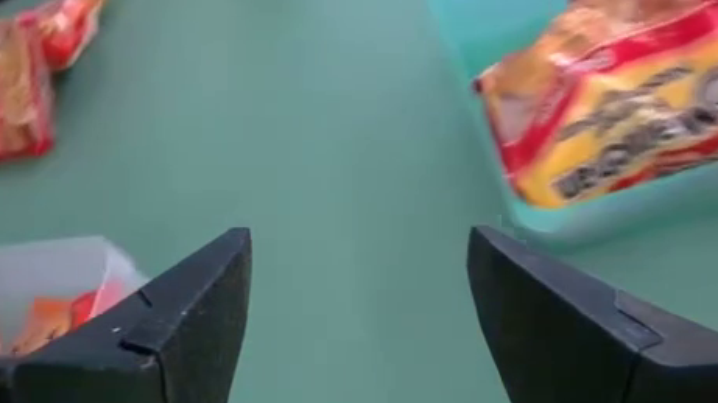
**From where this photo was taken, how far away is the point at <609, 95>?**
0.242 meters

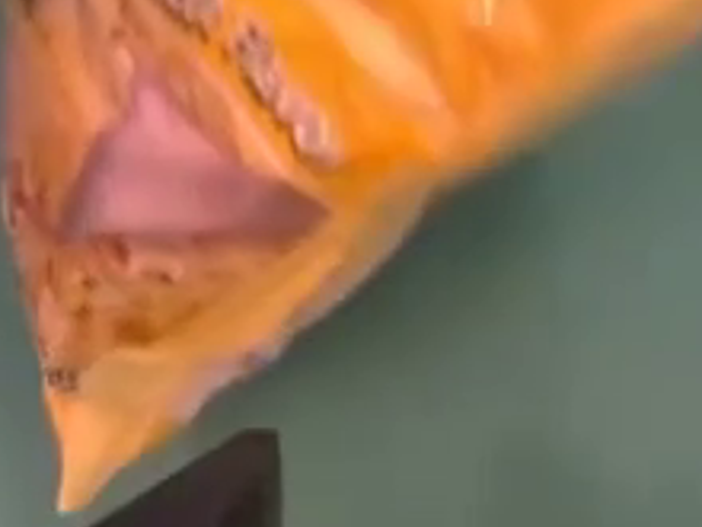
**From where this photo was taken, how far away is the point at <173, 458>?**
0.173 meters

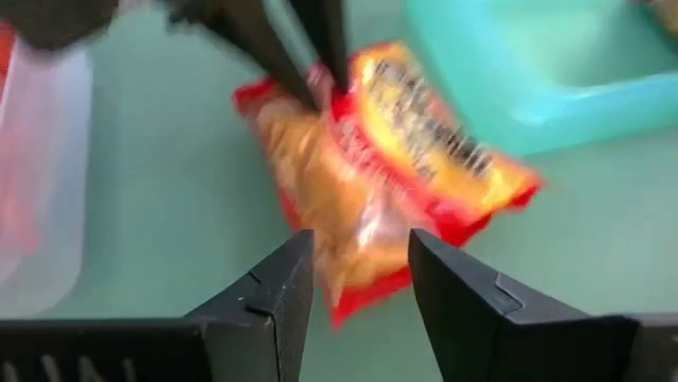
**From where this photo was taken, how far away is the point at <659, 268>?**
0.188 meters

